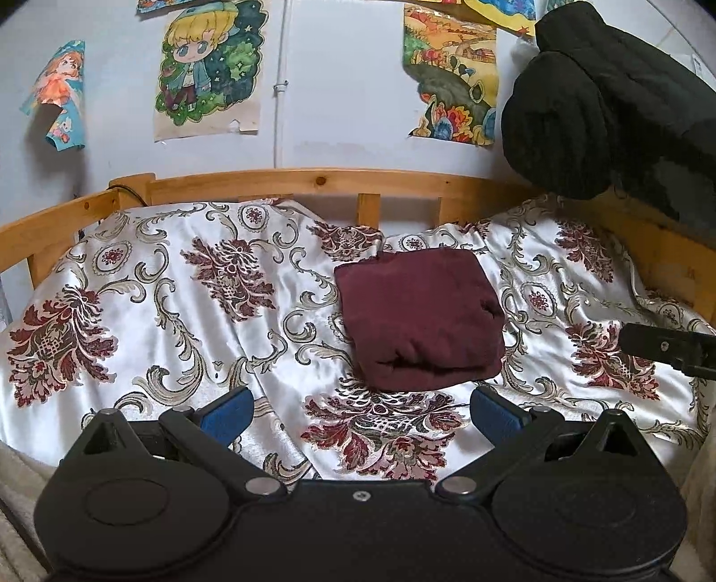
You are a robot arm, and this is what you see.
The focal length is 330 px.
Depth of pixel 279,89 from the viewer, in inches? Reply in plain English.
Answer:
In camera coordinates, pixel 279,89 has a depth of 24.7 inches.
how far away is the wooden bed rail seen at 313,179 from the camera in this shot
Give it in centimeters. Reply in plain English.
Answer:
From the viewpoint of this photo, the wooden bed rail seen at 313,179 is 67.5 centimeters away.
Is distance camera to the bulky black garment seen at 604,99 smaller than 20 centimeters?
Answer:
no
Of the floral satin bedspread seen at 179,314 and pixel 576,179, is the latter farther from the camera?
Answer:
yes
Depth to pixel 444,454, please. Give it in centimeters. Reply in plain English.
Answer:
From the viewpoint of this photo, pixel 444,454 is 27.5 centimeters away.
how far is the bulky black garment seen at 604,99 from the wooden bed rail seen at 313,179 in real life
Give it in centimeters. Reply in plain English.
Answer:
The estimated distance from the bulky black garment seen at 604,99 to the wooden bed rail seen at 313,179 is 62.2 centimeters.
